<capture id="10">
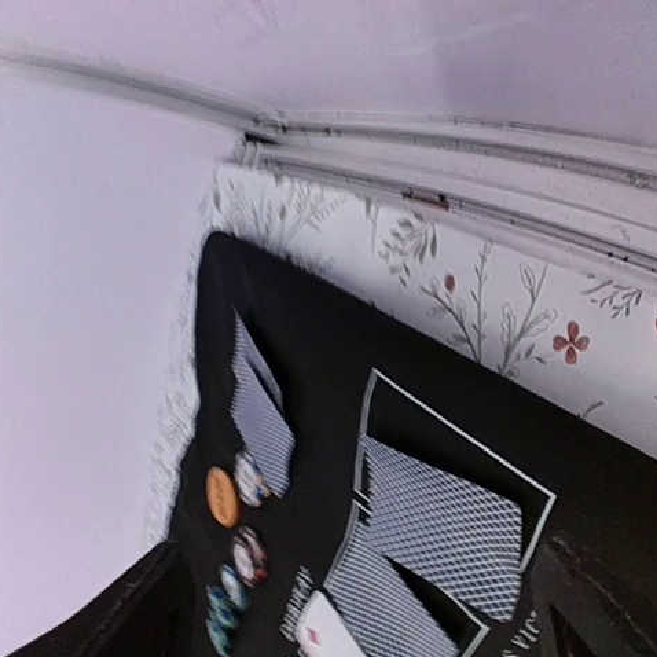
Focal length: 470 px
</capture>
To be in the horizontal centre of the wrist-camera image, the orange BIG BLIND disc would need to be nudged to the right.
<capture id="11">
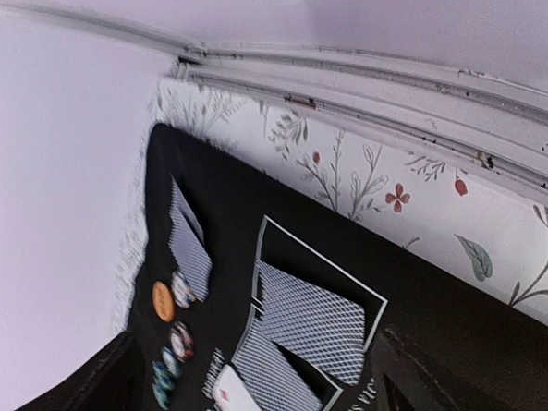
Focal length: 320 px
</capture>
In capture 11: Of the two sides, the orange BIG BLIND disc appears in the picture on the left.
